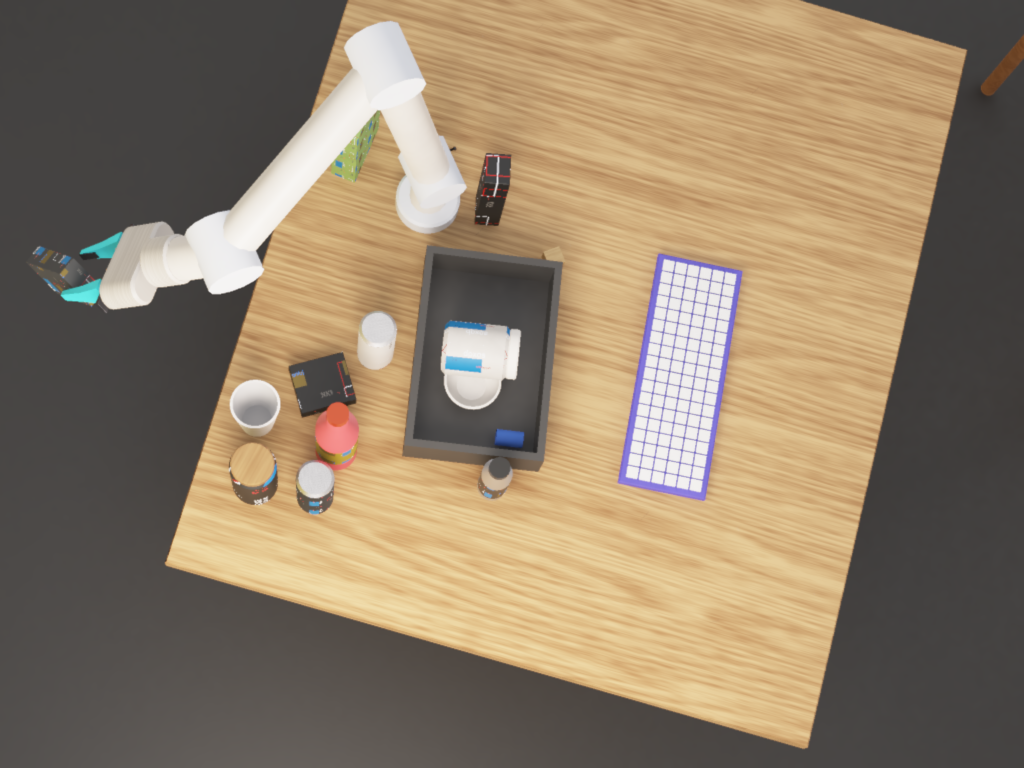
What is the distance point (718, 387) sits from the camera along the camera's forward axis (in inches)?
114.29

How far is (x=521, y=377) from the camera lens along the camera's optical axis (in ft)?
9.478

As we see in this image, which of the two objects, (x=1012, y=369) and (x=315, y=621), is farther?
(x=1012, y=369)

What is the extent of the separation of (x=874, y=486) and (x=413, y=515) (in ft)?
3.525

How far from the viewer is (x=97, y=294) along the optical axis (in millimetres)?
2512

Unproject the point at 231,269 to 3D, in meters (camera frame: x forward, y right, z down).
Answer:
(2.404, -0.344, -0.141)

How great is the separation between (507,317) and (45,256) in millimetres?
698

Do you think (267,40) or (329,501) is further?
(267,40)

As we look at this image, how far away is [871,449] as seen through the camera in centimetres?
291.7

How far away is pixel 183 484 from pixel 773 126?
1201mm

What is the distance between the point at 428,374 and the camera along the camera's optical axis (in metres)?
2.876

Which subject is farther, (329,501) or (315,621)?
(315,621)

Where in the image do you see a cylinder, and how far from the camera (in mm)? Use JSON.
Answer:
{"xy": [509, 438], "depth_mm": 2841}

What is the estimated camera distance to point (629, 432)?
9.426ft

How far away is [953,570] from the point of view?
3.521 metres

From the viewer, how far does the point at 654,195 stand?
117.44 inches

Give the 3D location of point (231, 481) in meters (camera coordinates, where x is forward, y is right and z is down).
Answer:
(2.750, -0.394, 0.137)

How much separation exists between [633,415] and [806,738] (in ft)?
1.727

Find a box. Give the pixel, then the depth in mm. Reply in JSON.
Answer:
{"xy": [59, 270], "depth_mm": 2533}
